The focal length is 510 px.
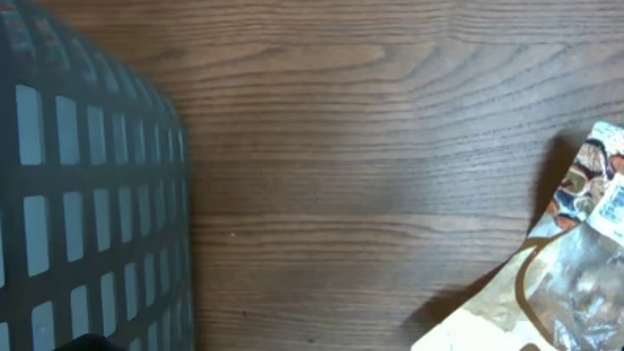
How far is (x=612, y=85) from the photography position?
1.132 feet

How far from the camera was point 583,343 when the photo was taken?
313 millimetres

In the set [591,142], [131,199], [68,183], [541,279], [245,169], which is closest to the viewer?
[68,183]

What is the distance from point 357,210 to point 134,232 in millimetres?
169

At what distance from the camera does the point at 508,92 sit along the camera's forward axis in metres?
0.356

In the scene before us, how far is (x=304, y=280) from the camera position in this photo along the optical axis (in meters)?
0.382

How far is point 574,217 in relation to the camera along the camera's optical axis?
321 mm

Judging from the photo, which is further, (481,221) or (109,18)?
(109,18)

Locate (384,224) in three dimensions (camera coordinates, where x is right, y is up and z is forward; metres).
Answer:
(0.054, -0.036, 0.372)

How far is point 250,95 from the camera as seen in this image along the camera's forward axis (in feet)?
1.259

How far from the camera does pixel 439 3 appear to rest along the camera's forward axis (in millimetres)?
362

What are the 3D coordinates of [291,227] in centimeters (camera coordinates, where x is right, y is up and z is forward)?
(-1.4, -3.9, 38.2)

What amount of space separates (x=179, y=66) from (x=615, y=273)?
338 mm

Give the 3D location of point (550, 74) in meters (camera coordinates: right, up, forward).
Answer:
(0.171, 0.072, 0.351)

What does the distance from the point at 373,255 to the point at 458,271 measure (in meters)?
0.063

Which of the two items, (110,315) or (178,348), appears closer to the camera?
(110,315)

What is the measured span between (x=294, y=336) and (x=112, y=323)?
18.6cm

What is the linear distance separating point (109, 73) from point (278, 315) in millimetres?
219

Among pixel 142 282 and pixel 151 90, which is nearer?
pixel 142 282

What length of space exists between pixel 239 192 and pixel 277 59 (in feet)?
0.335

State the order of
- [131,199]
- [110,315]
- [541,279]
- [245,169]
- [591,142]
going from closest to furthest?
[110,315] < [131,199] < [591,142] < [541,279] < [245,169]

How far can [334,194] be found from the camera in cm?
37.6

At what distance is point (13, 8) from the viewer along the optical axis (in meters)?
0.174
